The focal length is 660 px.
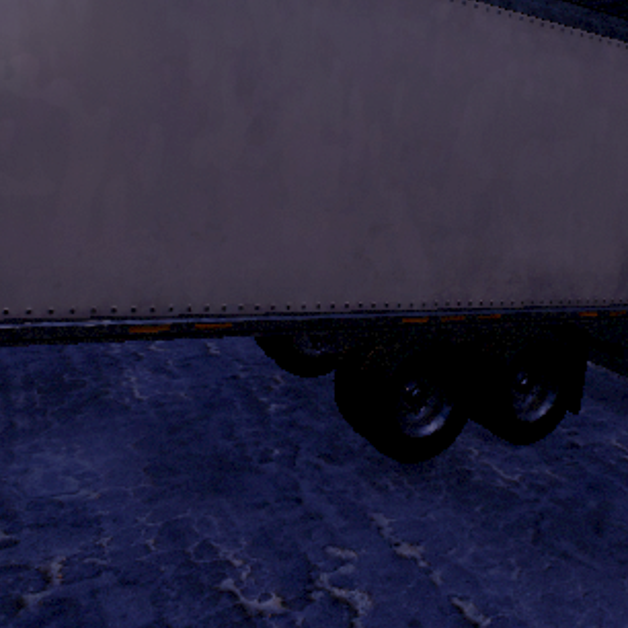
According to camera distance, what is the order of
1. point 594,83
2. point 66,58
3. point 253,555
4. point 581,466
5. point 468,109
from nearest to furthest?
1. point 66,58
2. point 253,555
3. point 468,109
4. point 594,83
5. point 581,466

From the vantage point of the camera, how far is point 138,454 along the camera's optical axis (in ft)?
18.5

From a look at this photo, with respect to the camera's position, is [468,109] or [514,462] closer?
[468,109]

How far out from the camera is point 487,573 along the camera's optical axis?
448 cm

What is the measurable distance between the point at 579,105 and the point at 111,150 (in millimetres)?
4018

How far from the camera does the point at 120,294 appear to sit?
4236 millimetres

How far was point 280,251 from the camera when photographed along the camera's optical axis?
15.2 feet

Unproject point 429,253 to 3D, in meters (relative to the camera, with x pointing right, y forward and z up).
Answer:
(0.94, 5.22, 0.52)

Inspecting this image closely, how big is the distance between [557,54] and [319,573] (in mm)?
4398

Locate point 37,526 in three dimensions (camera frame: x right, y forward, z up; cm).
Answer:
(-178, 465, -132)

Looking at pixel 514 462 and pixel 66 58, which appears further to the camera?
pixel 514 462

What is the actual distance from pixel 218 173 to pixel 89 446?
272 centimetres

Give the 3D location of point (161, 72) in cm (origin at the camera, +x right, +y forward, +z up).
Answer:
(-94, 394, 151)

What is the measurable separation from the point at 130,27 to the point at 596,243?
14.9 ft

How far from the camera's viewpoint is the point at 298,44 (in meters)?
4.25

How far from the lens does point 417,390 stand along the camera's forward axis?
5711 millimetres

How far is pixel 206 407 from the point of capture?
662cm

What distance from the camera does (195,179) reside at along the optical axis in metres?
4.23

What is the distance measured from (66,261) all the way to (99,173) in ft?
1.86

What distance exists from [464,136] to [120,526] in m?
3.76

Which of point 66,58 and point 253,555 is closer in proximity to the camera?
point 66,58

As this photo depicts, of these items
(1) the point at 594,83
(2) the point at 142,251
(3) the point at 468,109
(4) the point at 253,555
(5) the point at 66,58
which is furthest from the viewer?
(1) the point at 594,83

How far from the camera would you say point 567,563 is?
4.64m
